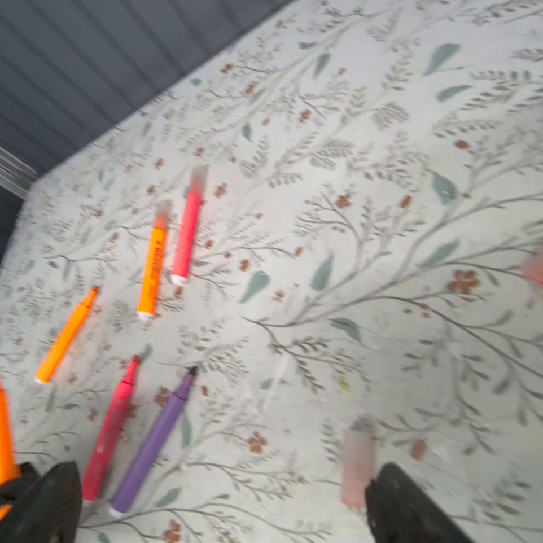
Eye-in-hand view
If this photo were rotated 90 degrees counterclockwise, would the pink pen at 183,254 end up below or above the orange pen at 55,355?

Above.

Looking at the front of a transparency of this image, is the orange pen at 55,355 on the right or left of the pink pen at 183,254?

Left.

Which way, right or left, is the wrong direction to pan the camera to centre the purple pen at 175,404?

Right.

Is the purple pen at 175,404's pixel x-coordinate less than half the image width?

Yes.

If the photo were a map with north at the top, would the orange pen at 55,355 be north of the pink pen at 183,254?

No.

